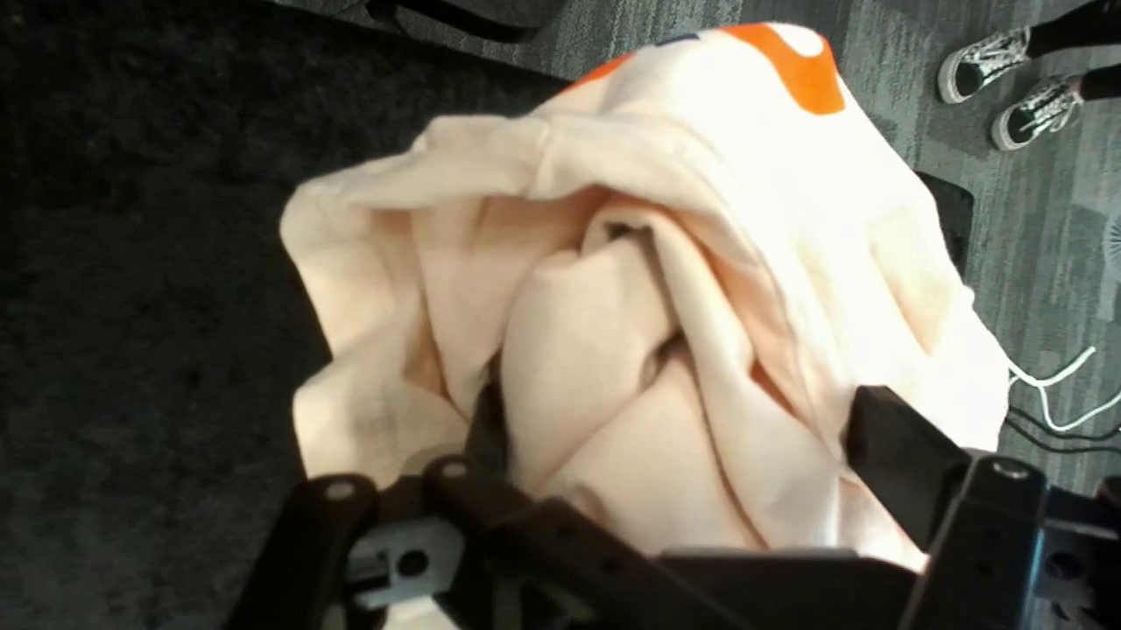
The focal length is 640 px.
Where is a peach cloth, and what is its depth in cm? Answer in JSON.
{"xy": [652, 250], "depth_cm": 14.2}
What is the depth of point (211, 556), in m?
0.155
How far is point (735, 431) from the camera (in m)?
0.139
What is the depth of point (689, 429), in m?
0.140
